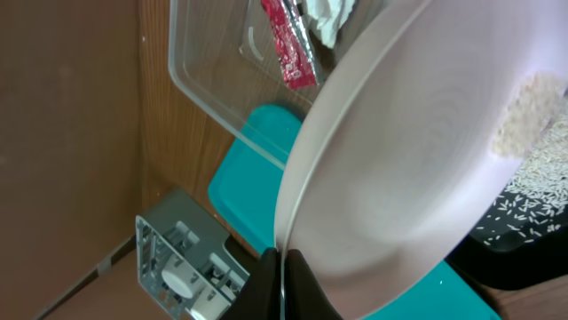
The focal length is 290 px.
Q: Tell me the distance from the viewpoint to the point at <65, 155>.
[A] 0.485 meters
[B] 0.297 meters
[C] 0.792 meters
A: A
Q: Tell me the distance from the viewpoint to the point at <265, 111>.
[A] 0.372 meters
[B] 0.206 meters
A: A
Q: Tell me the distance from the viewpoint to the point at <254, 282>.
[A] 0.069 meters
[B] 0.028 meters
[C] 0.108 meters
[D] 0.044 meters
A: A
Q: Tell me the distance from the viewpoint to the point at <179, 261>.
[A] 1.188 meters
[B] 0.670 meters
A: B
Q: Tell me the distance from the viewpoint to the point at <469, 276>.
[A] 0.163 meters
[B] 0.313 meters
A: B
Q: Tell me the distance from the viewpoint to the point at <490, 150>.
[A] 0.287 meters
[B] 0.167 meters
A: B
